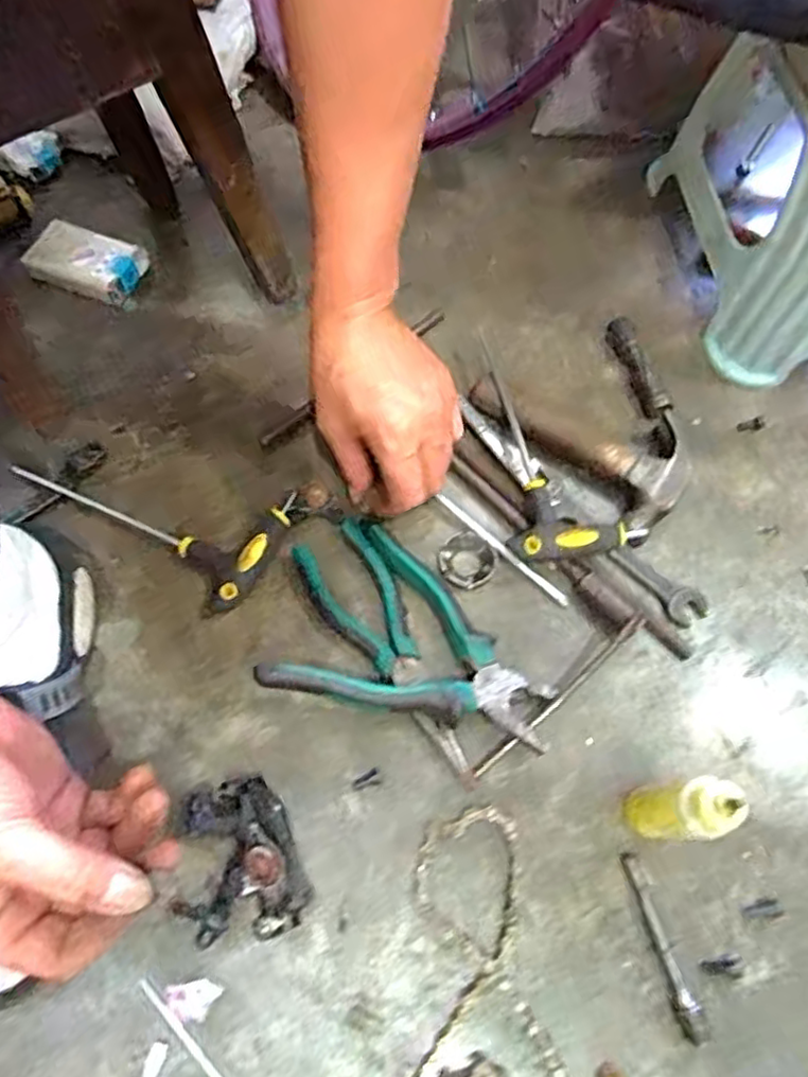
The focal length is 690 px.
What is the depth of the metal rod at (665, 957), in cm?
39.5
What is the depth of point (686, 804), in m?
0.370
